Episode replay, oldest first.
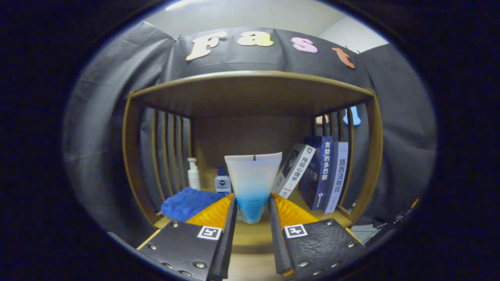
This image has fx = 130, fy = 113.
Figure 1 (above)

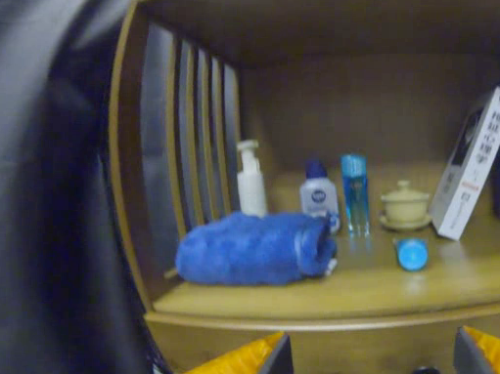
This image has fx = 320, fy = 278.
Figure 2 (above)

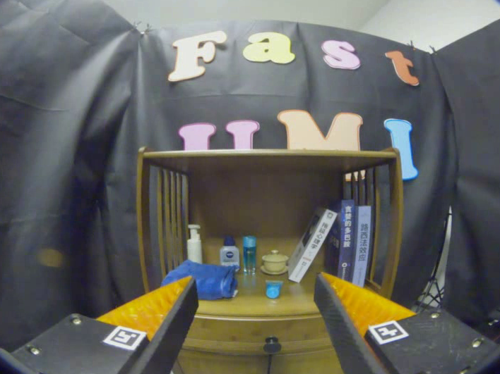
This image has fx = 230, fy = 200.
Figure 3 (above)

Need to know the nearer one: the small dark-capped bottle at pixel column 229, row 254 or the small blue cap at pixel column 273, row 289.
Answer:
The small blue cap.
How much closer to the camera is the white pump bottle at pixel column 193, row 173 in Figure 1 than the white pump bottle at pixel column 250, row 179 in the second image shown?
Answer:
12 cm.
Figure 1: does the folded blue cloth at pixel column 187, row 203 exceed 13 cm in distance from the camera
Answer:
Yes.
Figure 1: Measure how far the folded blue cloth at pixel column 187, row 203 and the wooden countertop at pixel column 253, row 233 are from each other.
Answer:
20 cm.
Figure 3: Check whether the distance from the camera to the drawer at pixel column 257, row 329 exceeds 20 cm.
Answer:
Yes.
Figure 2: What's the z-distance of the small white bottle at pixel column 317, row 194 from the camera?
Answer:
53 cm.
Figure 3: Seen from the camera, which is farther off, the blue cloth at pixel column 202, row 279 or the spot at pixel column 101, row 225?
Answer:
The spot at pixel column 101, row 225.
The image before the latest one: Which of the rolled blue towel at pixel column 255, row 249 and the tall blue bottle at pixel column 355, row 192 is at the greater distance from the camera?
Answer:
The tall blue bottle.
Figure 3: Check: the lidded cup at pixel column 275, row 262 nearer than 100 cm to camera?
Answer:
Yes.
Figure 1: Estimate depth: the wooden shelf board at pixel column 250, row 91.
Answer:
25 cm.
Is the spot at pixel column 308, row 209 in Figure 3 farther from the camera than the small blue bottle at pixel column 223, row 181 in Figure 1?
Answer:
Yes.
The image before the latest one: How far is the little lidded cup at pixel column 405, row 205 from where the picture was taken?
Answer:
44 cm.
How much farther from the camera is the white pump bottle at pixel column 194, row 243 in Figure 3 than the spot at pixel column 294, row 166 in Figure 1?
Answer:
31 cm.
